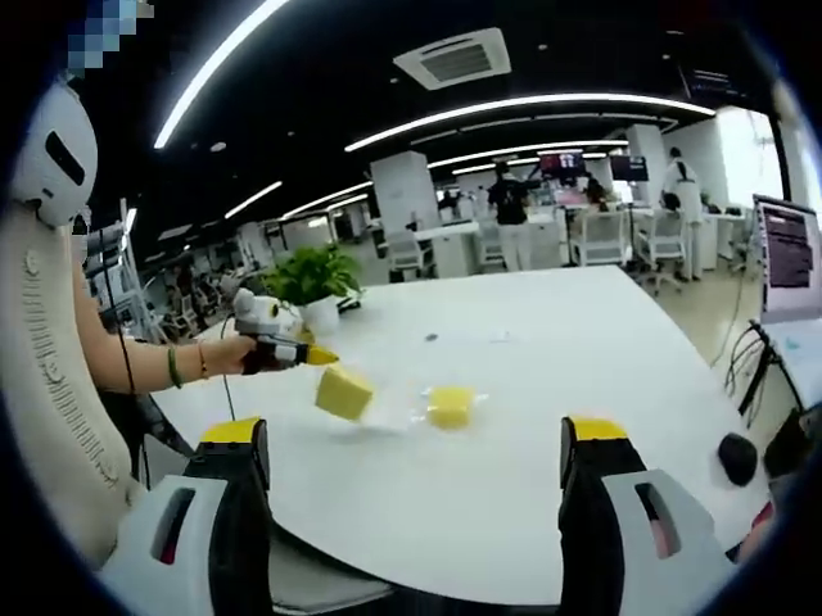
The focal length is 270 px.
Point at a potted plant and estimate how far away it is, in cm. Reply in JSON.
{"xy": [317, 276], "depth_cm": 90.4}
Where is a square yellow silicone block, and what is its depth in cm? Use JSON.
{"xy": [450, 403], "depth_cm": 43.1}
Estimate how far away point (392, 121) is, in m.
3.714
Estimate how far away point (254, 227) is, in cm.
520.9
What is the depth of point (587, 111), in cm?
354.7
